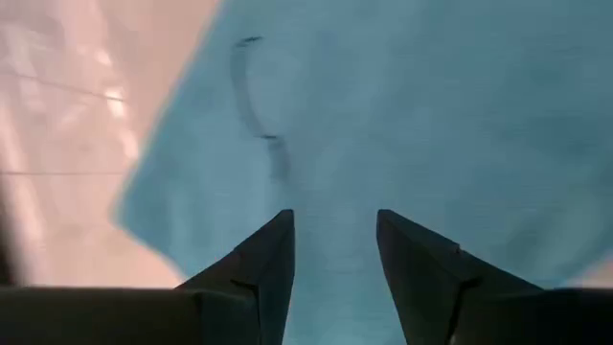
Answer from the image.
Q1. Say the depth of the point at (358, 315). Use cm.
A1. Its depth is about 16.2 centimeters.

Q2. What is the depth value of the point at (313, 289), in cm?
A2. The depth is 17.2 centimeters.

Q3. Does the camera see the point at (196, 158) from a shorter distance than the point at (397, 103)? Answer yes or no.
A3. No.

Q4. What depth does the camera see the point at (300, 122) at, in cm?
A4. About 16.5 centimeters.

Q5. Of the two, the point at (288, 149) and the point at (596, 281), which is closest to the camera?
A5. The point at (596, 281), by the look of it.

